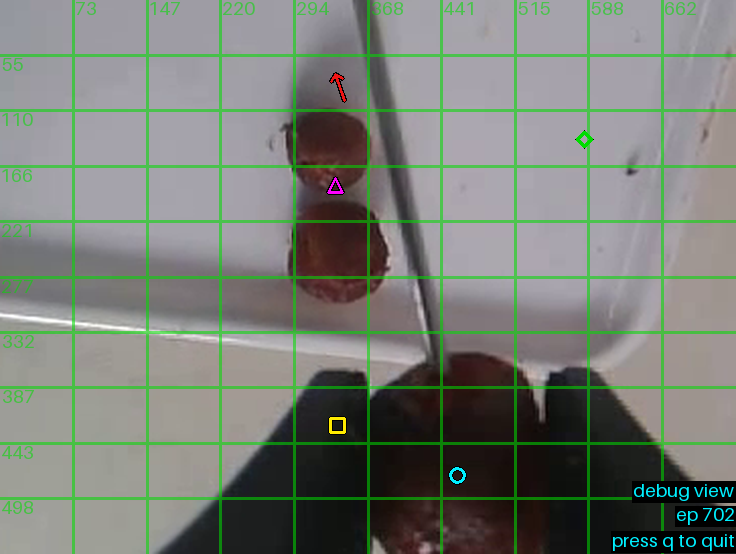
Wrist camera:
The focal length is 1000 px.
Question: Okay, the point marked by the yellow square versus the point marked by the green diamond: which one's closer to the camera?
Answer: the point marked by the yellow square

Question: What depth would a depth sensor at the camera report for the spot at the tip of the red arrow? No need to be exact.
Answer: 0.27 metres

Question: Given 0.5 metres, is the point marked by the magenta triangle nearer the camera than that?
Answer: yes

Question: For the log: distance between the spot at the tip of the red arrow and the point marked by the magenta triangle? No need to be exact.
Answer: 0.03 metres

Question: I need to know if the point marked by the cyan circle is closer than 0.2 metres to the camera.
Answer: yes

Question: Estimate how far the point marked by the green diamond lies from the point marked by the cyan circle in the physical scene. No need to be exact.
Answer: 0.20 metres

